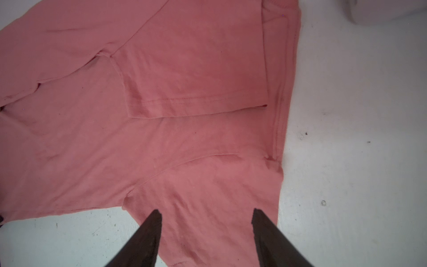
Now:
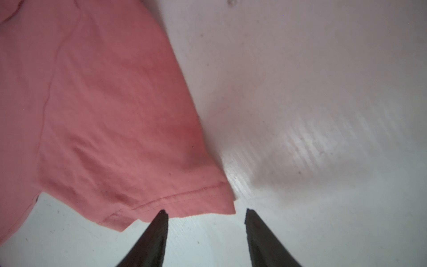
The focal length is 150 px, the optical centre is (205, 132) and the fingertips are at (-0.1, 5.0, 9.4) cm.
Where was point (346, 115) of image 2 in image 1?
out of view
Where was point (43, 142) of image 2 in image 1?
[149, 183]
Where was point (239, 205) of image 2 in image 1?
out of view
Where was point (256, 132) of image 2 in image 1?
out of view
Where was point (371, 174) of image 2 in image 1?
out of view
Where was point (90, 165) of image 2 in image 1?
[180, 221]
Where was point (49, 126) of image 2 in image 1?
[162, 177]
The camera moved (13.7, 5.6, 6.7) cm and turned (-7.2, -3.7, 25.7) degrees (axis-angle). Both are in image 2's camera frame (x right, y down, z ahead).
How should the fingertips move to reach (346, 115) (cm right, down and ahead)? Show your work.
In image 1: out of view, so can't triangulate
Estimated depth ≈ 8.4 cm
Right of the camera = (x - centre x) × depth / focal length = (346 - 205) × 8.4 / 150 = 7.9 cm
Down from the camera = (y - centre y) × depth / focal length = (115 - 132) × 8.4 / 150 = -1.0 cm
From the fingertips = (right, down, depth) - fingertips = (7.9, -1.0, 8.4) - (-0.1, 5.0, 9.4) = (8.0, -6.0, -1.0) cm
Would the fingertips close on that exact spot? no
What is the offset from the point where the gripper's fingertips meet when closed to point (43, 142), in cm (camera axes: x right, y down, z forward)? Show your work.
In image 1: (149, 183)
Lens distortion: small
With the camera's turn undone = (149, 183) rotated by (7.2, 3.7, -25.7) degrees = (183, 178)
Shift in x = 183 - 43 = 140 px
Pixels from centre = 183 - 205 = -22 px
Depth = (focal length × move right - pixels from centre × move ahead) / shift = (150 × 13.7 - (-22) × 6.7) / 140 = (2055 - (-147.4)) / 140 = 2202.4 / 140 = 15.7 cm
Right of the camera ≈ -17.1 cm
Down from the camera ≈ 0.9 cm
From the fingertips = (right, down, depth) - fingertips = (-17.1, 0.9, 15.7) - (-0.1, 5.0, 9.4) = (-17.0, -4.1, 6.3) cm
Would the fingertips close on that exact spot? no
